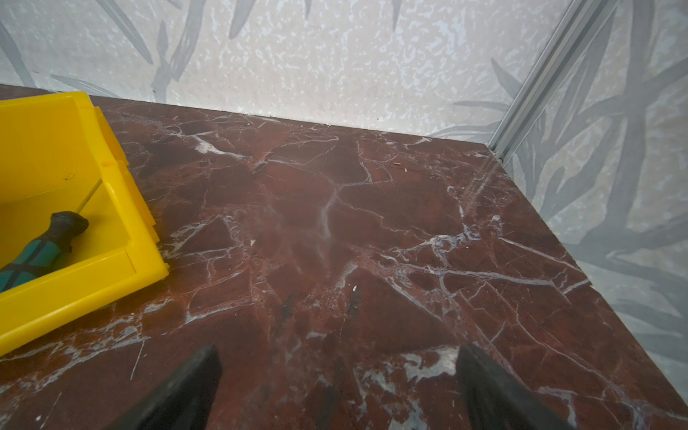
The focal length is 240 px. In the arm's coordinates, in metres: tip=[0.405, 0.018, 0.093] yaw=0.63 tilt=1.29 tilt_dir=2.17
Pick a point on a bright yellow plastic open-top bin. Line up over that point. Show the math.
Bright yellow plastic open-top bin: pixel (61, 149)
Spot straight below the gripper: (323, 407)
Offset right in the image: about -0.257 m
Offset up in the image: about 0.168 m
Image right, in the arm's axes = (cos(yaw), sin(yaw)) = (cos(0.63), sin(0.63)) = (0.808, 0.589)
Image up, in the arm's axes = (-sin(yaw), cos(yaw)) = (-0.589, 0.808)
Move = offset right * image right + offset up * image up = -0.257 * (0.808, 0.589) + 0.168 * (-0.589, 0.808) = (-0.307, -0.016) m
New position = tip + move = (0.405, 0.018) + (-0.307, -0.016) = (0.098, 0.002) m
Length of the move = sqrt((-0.307)^2 + (-0.016)^2) = 0.307 m
Lined up already (within 0.02 m)? 0.307 >= 0.02, so no
